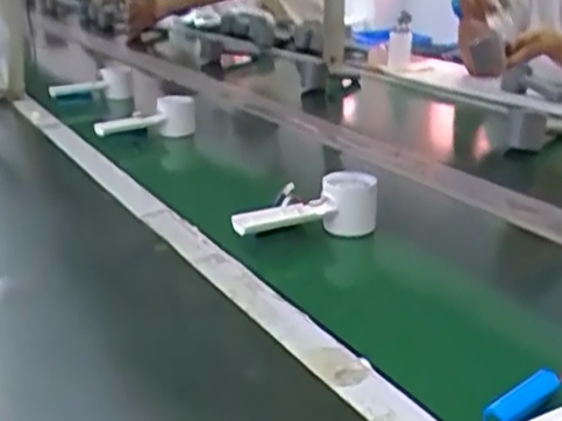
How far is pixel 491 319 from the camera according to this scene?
1.424 metres

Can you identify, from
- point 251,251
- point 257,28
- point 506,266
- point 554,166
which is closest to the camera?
point 251,251

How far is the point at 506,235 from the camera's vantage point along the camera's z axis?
51.94 inches

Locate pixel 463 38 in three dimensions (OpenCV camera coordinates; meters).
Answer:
(0.369, -0.347, 1.529)

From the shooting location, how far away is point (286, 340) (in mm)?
574

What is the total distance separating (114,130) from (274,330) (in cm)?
57.7

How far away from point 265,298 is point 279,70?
4.800 feet

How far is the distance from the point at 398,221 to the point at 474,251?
213 millimetres

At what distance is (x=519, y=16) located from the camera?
1462 mm

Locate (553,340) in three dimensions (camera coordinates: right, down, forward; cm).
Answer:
(52.6, 25.1, 145.6)

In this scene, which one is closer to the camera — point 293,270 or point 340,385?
point 340,385

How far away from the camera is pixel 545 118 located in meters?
1.063

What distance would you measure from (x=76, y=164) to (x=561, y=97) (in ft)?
2.931

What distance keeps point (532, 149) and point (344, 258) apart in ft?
1.398

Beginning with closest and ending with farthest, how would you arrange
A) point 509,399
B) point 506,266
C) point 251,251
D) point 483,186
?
point 509,399 < point 251,251 < point 483,186 < point 506,266

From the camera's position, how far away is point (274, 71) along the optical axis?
6.694 feet

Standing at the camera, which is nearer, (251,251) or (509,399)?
(509,399)

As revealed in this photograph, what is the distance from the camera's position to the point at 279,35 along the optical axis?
78.05 inches

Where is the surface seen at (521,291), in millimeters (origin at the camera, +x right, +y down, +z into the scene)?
(447, 150, 1401)

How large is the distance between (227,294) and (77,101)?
0.823 m

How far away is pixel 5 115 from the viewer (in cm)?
120.1

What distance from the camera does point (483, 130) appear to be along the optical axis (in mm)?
1613

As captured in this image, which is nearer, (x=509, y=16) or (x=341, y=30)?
(x=509, y=16)
